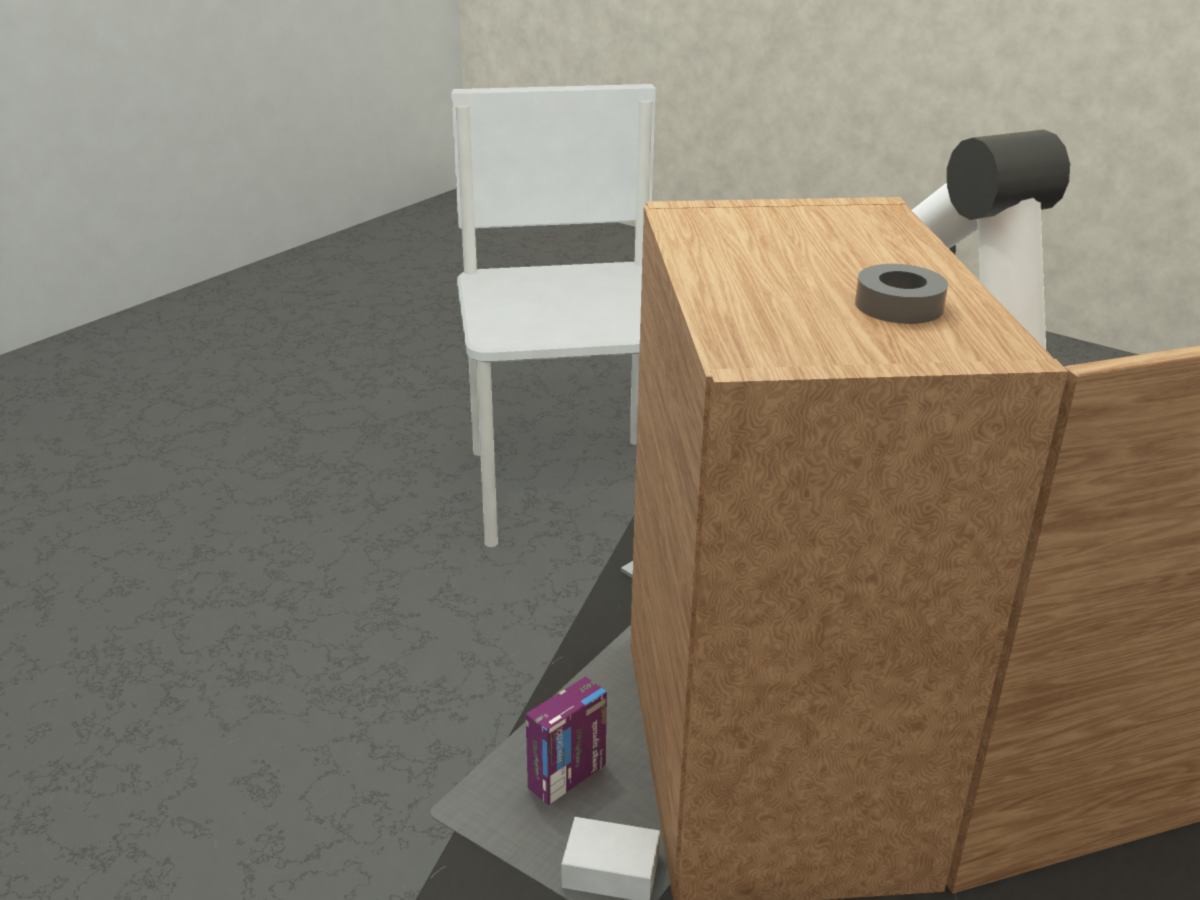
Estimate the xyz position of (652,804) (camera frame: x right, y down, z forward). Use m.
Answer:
(0.046, 0.312, 1.030)

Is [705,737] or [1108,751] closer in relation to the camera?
[705,737]

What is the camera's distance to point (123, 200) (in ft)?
11.11

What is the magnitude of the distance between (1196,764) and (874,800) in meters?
0.30

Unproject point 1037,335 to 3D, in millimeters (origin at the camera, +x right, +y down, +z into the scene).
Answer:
(409, -107, 1093)

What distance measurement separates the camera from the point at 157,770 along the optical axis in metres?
1.91

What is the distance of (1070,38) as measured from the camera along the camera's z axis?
10.089ft

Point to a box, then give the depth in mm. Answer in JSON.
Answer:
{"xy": [566, 739], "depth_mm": 1008}

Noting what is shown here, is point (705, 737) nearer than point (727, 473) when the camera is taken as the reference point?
No

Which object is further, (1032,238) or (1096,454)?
(1032,238)

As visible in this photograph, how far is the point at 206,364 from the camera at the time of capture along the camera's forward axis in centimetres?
318.7

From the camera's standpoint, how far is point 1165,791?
38.36 inches

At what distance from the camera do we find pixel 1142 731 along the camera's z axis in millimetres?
920

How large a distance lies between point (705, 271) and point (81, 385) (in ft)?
8.69

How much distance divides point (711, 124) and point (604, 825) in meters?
3.18

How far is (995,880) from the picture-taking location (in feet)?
3.15

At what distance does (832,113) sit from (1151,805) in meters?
2.91

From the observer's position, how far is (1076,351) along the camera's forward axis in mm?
3316
